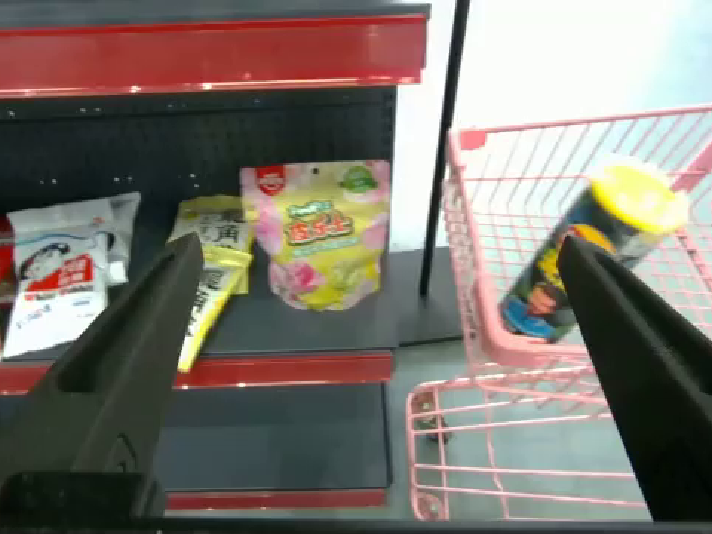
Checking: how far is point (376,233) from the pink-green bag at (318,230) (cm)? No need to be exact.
7 cm

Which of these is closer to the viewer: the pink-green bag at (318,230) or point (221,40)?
point (221,40)

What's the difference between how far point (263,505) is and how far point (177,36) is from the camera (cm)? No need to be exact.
60 cm

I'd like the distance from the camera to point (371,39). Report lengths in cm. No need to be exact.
29 cm

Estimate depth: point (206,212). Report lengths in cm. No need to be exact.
74 cm

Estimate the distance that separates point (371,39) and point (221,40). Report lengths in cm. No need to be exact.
9 cm

